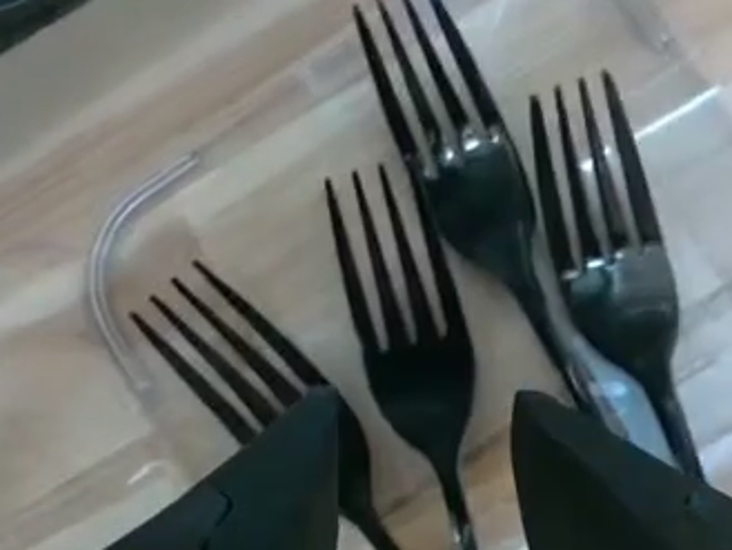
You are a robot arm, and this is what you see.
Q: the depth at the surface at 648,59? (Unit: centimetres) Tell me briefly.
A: Somewhere near 16.3 centimetres.
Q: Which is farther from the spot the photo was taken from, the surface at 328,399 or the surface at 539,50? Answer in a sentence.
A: It's the surface at 539,50.
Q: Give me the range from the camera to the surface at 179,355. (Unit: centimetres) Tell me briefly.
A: Roughly 16.5 centimetres.
